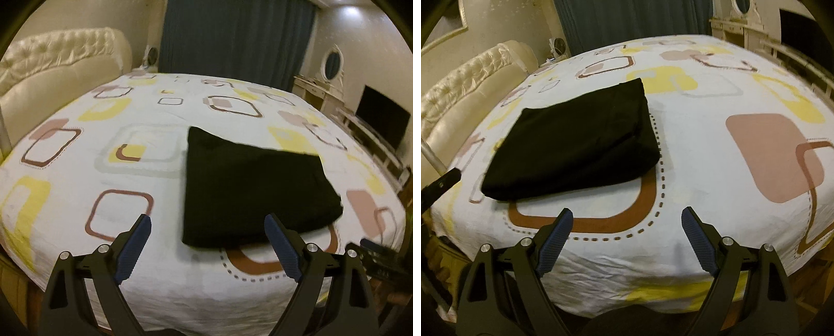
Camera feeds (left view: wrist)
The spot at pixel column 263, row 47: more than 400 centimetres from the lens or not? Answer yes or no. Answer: No.
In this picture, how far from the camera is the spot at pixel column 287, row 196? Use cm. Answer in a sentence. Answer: The z-distance from the camera to the spot at pixel column 287, row 196 is 23.0 centimetres.
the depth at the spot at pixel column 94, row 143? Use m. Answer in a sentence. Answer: Seen from the camera, the spot at pixel column 94, row 143 lies at a depth of 0.351 metres.
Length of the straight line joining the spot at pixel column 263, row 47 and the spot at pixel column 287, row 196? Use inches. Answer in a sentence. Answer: Measured in 3D, the distance from the spot at pixel column 263, row 47 to the spot at pixel column 287, row 196 is 124.5 inches.
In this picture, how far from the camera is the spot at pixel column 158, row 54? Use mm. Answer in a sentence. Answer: The distance from the camera to the spot at pixel column 158, row 54 is 2157 millimetres.
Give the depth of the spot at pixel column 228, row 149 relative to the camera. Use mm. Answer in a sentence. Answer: The spot at pixel column 228, row 149 has a depth from the camera of 298 millimetres.
